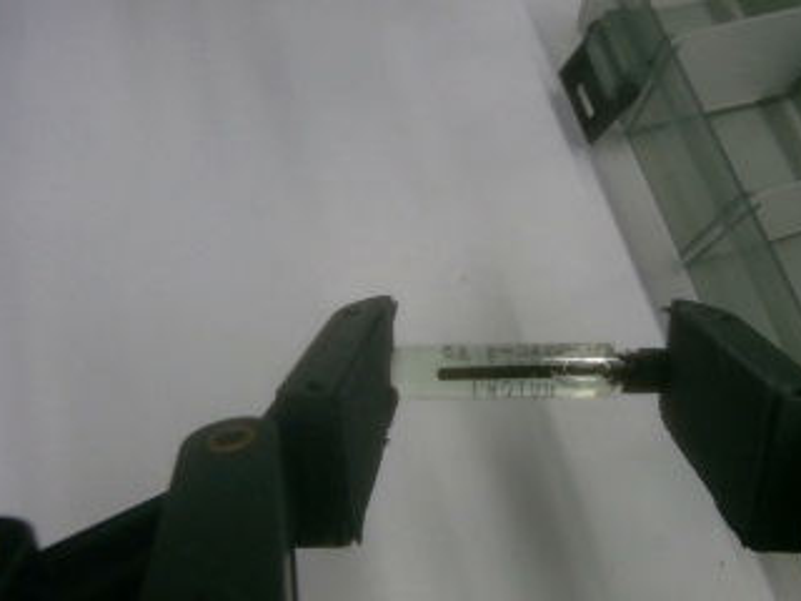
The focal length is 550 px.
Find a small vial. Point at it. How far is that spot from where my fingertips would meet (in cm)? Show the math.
Where the fingertips would meet: at (522, 332), depth ≈ 11.2 cm
Small vial: at (451, 369), depth ≈ 8.7 cm
Ahead = object depth − fingertip depth = 8.7 − 11.2 = -2.5 cm
Right of the fingertips ≈ -1.3 cm
Down from the fingertips ≈ 0.5 cm
Total distance = √(ahead² + right² + down²) = √((-2.5)² + (-1.3)² + 0.5²) = 2.9 cm
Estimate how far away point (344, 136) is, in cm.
17.3
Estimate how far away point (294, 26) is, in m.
0.184
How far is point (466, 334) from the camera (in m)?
0.156
